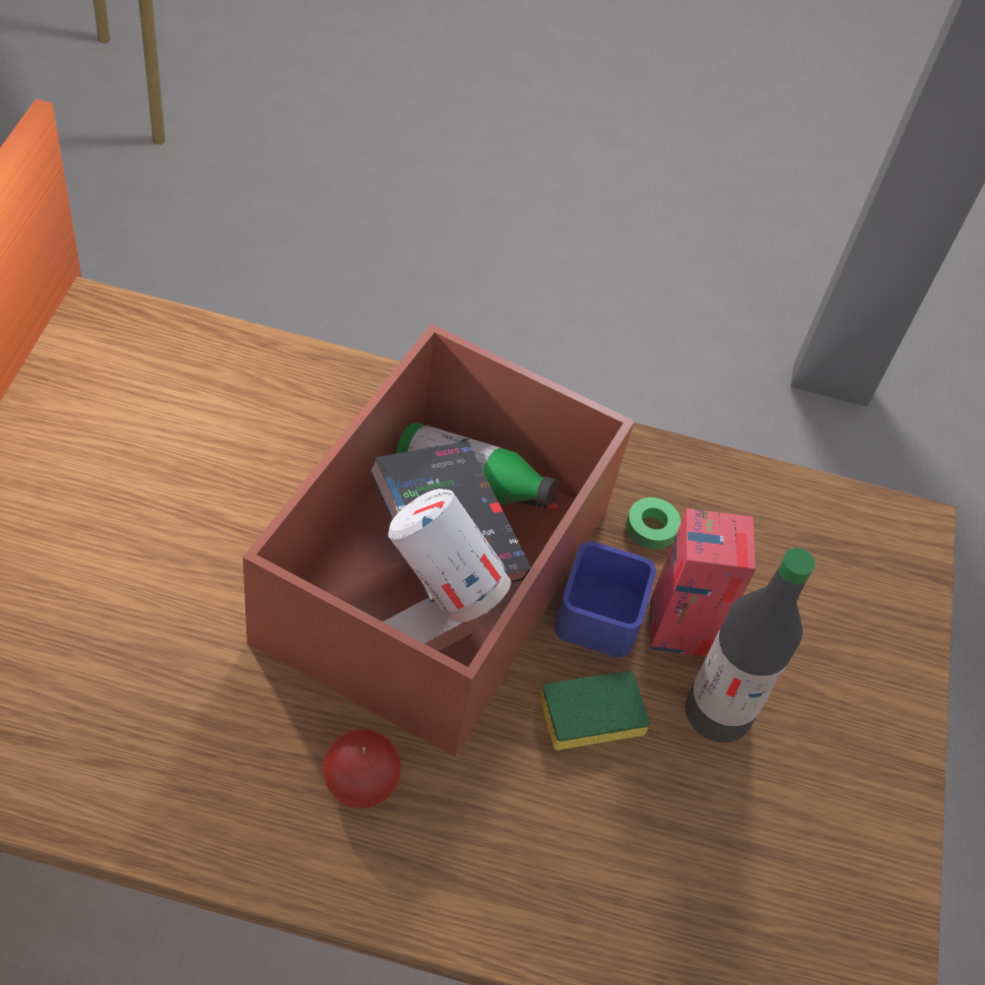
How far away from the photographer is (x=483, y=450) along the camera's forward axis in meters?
1.58

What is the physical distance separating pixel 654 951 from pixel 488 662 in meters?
0.33

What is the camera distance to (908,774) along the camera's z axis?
1504 millimetres

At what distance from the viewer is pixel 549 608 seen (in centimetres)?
157.6

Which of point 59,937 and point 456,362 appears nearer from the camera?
point 456,362

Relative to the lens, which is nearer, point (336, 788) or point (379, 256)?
point (336, 788)

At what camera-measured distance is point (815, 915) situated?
1.40 m

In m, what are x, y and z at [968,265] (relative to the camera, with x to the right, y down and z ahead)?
(1.081, -0.516, 3.137)

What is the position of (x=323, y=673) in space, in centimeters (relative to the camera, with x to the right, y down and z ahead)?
(-17.9, 19.2, 146.4)

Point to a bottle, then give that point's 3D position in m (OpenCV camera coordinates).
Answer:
[750,653], at (0.253, 0.158, 1.355)

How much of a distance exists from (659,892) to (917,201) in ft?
4.89

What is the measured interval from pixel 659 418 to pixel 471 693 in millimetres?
1487

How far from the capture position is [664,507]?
1.66 m

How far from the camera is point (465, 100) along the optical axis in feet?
10.74

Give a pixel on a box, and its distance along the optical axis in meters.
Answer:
[701, 580], 1.440 meters

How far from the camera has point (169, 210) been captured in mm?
2940

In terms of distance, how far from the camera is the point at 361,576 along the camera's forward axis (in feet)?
5.14

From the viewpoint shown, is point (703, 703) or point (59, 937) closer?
point (703, 703)

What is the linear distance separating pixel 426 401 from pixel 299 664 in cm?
37.6
